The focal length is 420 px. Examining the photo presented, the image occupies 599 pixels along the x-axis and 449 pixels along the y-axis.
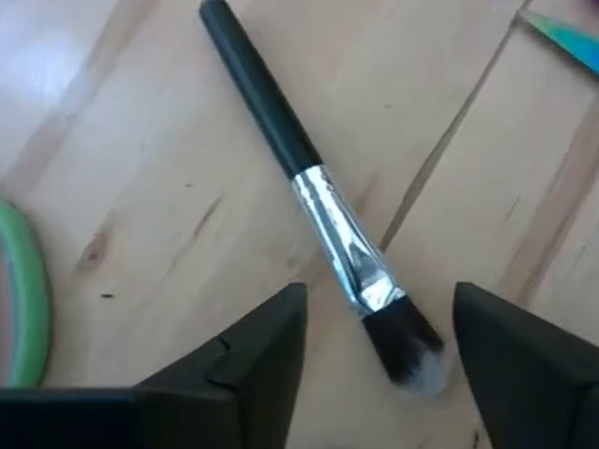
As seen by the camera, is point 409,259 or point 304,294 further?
point 409,259

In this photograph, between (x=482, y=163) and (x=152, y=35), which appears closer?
(x=482, y=163)

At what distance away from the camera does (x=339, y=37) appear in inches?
5.59

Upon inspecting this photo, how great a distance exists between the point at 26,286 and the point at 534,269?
15.8 cm

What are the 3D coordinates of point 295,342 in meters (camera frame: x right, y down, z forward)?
(-0.001, 0.025, 0.089)

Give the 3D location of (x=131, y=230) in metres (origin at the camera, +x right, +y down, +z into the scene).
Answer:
(-0.055, 0.002, 0.146)

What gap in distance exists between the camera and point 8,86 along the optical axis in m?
0.17

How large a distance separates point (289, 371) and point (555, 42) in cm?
12.5

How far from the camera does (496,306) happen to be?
3.41 inches

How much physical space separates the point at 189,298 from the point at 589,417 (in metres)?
0.11

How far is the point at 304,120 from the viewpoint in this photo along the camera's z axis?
0.14 meters

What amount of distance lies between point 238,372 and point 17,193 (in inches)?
5.30

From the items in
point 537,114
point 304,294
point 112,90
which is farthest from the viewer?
point 112,90

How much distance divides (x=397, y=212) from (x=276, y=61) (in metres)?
0.07

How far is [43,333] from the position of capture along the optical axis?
0.470 ft

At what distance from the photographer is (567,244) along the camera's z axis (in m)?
0.12

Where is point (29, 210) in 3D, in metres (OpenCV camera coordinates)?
(-0.093, -0.005, 0.156)

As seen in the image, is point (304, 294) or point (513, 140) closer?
point (304, 294)

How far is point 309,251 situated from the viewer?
0.13 m

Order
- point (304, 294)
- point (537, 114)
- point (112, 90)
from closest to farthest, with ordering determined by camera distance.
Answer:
point (304, 294) → point (537, 114) → point (112, 90)

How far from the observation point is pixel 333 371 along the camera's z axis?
123 mm

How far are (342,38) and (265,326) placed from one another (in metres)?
0.10

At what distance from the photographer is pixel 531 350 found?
6.7 cm
